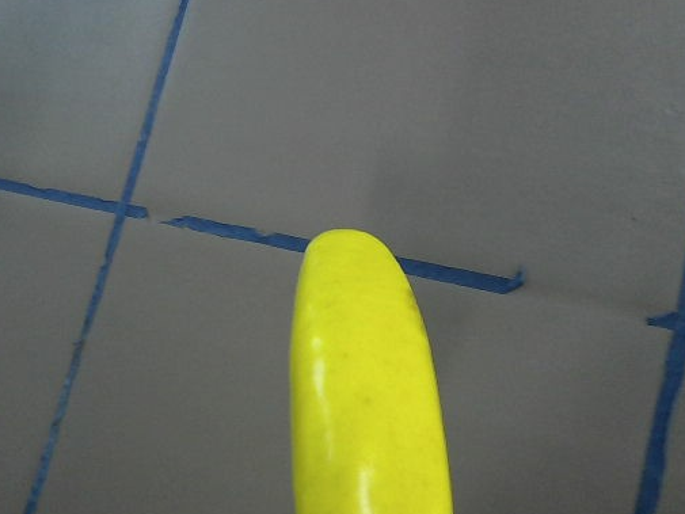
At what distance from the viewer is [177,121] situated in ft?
1.626

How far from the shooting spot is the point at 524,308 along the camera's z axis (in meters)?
0.373

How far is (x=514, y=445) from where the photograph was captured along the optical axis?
357 millimetres

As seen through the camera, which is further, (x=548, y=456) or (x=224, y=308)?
(x=224, y=308)

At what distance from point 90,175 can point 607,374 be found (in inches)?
16.30

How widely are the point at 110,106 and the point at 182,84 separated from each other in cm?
7.2

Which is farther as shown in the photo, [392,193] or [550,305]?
[392,193]

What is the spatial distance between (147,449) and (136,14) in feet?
1.194

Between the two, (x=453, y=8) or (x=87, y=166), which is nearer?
(x=453, y=8)

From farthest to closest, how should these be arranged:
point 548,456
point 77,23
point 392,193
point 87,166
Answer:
point 77,23
point 87,166
point 392,193
point 548,456

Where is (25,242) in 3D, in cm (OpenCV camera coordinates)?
(-27.2, -1.3, 52.5)

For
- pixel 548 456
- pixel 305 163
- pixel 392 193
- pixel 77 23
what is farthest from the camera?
pixel 77 23

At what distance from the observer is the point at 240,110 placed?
477 millimetres

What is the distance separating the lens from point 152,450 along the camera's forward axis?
436 millimetres

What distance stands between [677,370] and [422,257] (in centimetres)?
15.3

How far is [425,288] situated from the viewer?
39.6 centimetres

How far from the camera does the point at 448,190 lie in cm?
40.5

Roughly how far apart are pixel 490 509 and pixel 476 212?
0.175 metres

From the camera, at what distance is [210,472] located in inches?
16.43

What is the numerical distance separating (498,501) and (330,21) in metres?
0.344

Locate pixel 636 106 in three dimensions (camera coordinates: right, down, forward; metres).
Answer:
(0.171, -0.088, 0.377)

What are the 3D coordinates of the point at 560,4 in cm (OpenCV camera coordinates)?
(13.8, -15.9, 40.7)

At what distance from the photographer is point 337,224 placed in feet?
1.401
